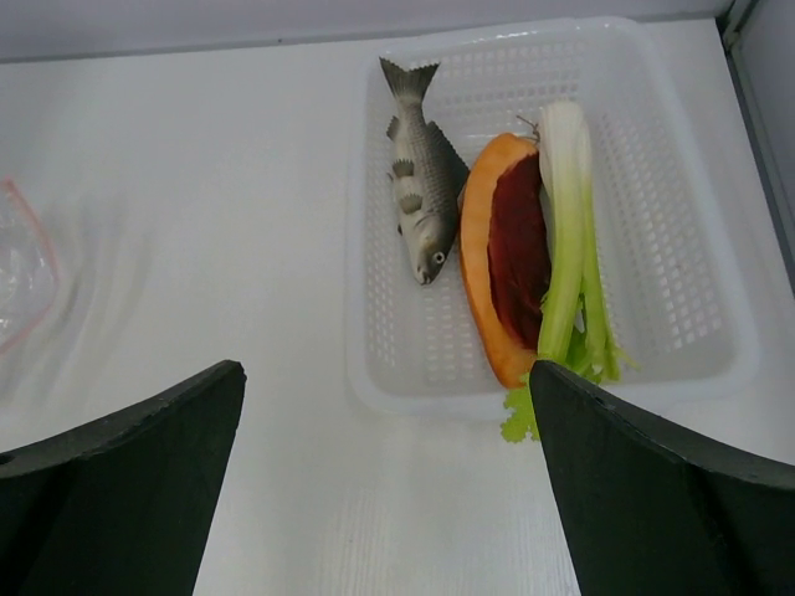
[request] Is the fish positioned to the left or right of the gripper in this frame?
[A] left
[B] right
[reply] [B]
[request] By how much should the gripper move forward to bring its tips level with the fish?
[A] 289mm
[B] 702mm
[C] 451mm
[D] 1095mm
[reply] [A]
